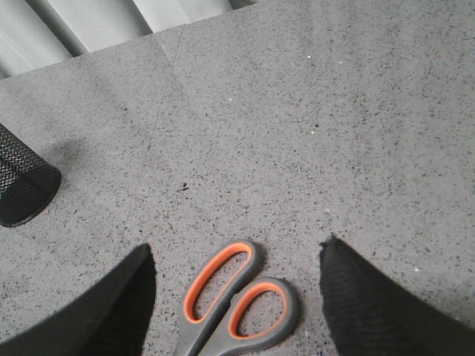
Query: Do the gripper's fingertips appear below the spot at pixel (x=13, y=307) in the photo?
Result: no
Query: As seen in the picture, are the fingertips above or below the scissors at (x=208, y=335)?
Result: above
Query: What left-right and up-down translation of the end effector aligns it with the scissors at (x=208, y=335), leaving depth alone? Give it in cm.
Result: 2.0 left / 11.5 down
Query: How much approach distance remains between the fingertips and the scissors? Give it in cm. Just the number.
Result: 8.9
